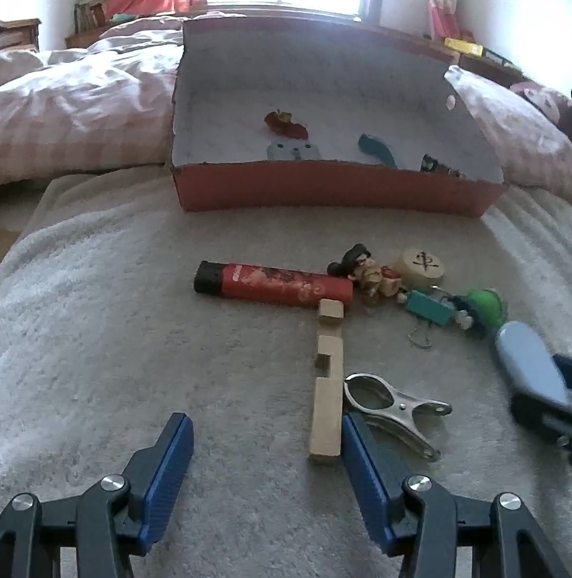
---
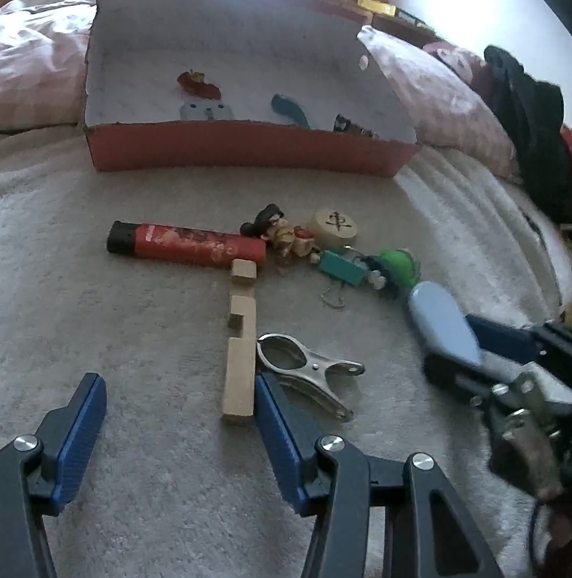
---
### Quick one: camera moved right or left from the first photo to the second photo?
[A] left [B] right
[B] right

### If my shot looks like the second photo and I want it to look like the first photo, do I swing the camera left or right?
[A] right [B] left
[B] left

